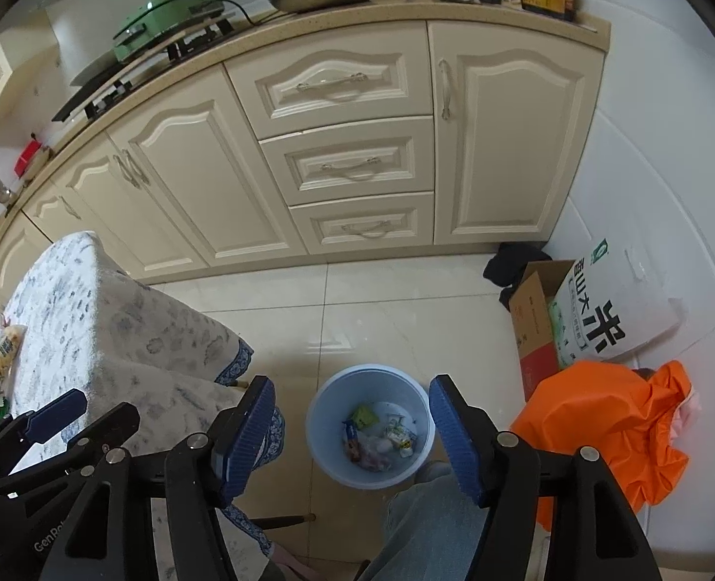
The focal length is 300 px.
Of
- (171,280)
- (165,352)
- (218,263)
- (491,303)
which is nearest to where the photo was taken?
(165,352)

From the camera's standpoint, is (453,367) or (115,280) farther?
(453,367)

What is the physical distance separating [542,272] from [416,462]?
559 mm

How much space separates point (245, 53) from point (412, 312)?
822mm

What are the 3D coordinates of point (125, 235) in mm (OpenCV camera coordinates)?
(-860, -216, 867)

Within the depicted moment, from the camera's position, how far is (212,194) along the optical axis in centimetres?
75.3

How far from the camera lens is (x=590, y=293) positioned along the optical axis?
1.530 feet

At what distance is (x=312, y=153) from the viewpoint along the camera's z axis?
65.6cm

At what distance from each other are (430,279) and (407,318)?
159 mm

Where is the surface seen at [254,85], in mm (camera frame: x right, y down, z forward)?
(-207, -426, 492)

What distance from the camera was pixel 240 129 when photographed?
58.4 centimetres

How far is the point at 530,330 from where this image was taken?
70.1cm

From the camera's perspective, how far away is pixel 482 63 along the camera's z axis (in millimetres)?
431

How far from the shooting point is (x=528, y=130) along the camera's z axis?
54.7 centimetres

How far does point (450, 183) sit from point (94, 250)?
75.1 centimetres

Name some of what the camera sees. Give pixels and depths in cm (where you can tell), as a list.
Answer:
- white printed sack [609, 309]
- green appliance [166, 13]
- tiled floor [380, 313]: 93.3 cm
- orange bag [609, 435]
- cardboard box [534, 318]: 68.0 cm

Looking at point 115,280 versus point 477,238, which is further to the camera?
point 477,238

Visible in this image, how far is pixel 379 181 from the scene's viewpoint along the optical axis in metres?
0.73
